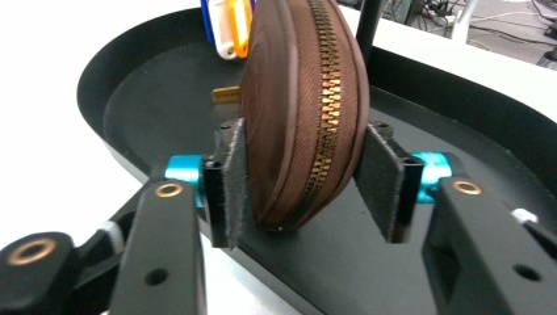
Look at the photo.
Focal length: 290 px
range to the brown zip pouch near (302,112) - 3.4 in
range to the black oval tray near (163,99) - 7.9 in
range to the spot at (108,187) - 6.2 in
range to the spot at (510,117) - 6.1 in
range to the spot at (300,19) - 3.4 in
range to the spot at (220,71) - 8.7 in
